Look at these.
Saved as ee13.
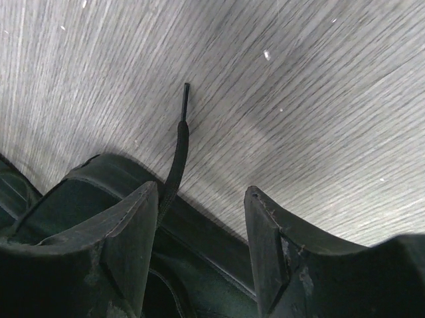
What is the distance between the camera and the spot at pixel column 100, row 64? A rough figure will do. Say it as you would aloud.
Six inches.
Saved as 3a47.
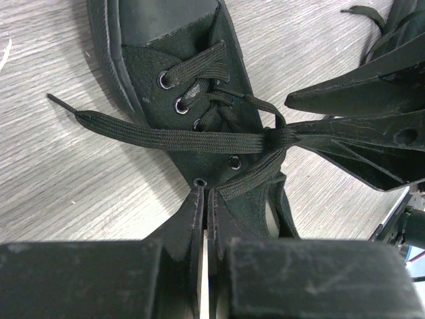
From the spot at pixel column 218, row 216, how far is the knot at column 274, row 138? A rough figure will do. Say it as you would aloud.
Three inches.
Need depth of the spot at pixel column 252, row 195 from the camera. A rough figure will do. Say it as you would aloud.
Seven inches.
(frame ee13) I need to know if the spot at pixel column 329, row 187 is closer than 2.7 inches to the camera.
No.
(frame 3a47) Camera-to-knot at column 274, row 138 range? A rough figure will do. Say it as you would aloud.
Seven inches.
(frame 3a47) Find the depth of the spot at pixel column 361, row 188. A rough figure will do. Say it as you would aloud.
Sixteen inches.
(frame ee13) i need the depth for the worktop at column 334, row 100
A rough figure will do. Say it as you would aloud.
Five inches.
